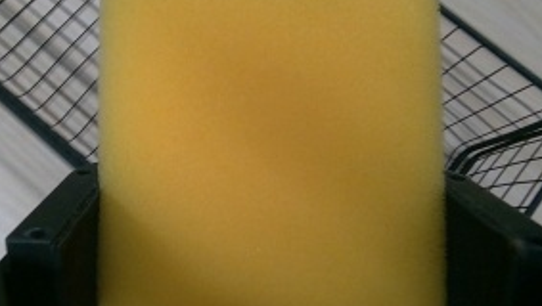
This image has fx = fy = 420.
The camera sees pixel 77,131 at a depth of twenty-two centimetres.
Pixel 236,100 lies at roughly eight centimetres from the camera.
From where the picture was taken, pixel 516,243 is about seven centimetres away.
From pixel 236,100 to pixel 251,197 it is two centimetres.
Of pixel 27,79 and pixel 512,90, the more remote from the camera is pixel 512,90.
